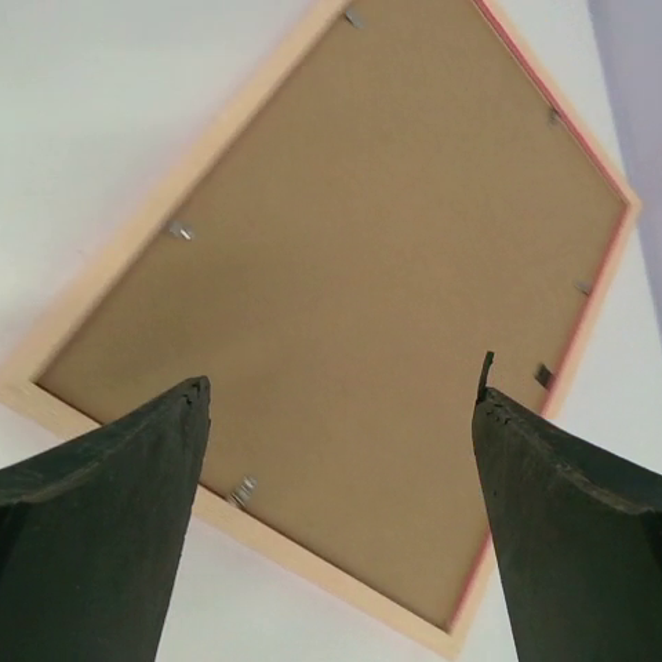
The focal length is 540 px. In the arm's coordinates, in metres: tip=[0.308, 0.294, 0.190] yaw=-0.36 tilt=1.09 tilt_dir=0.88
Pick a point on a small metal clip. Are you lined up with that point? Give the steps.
Small metal clip: at (240, 495)
Going straight down, the gripper lands at: (177, 393)
Offset right in the picture: about 0.036 m
Offset up in the picture: about -0.057 m
Picture right, in the arm's axes = (cos(yaw), sin(yaw)) = (cos(-0.36), sin(-0.36)) = (0.936, -0.352)
Picture up, in the arm's axes = (-sin(yaw), cos(yaw)) = (0.352, 0.936)
Move = offset right * picture right + offset up * picture up = 0.036 * (0.936, -0.352) + (-0.057) * (0.352, 0.936) = (0.014, -0.066) m
Target = tip + move = (0.308, 0.294) + (0.014, -0.066) = (0.322, 0.228) m
Length of the move = sqrt(0.014^2 + (-0.066)^2) = 0.067 m
Lined up (within 0.02 m)? 0.067 >= 0.02, so no
